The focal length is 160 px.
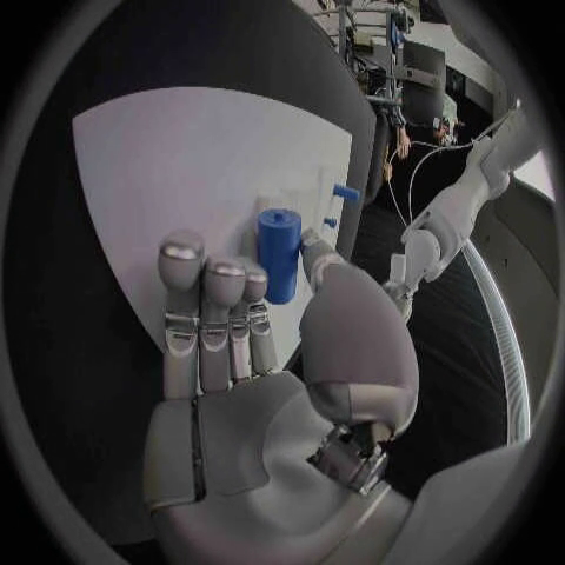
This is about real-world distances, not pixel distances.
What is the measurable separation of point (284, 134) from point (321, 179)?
0.319 ft

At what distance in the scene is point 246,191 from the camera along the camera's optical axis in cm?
11.8

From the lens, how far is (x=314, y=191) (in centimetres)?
19.7

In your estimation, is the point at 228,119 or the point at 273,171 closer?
the point at 228,119

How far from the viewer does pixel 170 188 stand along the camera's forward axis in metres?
0.074

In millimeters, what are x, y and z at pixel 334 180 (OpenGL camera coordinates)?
(98, 138, -240)

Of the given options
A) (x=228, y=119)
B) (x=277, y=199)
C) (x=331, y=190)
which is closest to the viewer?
(x=228, y=119)

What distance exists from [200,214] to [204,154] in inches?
1.27

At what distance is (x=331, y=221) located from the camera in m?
0.245

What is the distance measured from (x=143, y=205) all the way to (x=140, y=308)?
0.054 meters

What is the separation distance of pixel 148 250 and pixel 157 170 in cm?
3.8

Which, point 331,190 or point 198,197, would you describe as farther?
point 331,190

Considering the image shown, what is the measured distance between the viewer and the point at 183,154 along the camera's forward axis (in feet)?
0.234

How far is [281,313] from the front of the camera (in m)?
0.238

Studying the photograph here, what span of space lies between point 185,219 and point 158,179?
0.090 feet

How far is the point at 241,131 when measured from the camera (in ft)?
0.305

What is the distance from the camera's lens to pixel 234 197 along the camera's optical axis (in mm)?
112

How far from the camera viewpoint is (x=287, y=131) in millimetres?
124

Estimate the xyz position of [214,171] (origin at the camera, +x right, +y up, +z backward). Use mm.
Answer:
(-42, 59, -91)

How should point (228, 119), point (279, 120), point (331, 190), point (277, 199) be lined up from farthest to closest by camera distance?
point (331, 190), point (277, 199), point (279, 120), point (228, 119)

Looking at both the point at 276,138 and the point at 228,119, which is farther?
the point at 276,138

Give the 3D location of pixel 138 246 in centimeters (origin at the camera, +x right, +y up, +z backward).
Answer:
(-8.1, 1.6, -7.0)

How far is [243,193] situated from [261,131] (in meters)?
0.045
